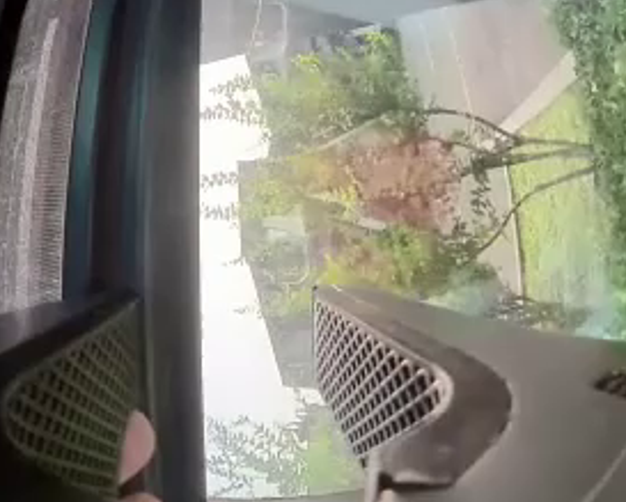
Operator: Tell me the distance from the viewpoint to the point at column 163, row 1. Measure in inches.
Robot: approximately 3.8 inches
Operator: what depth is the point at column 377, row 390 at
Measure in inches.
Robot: approximately 4.2 inches
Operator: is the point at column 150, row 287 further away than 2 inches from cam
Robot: yes
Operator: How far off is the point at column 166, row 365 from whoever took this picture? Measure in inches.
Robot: approximately 4.7 inches
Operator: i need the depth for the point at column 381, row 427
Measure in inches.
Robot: approximately 4.2 inches
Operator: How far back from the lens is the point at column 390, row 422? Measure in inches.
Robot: approximately 4.0 inches
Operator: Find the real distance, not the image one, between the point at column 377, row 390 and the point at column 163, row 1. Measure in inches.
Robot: approximately 5.9 inches
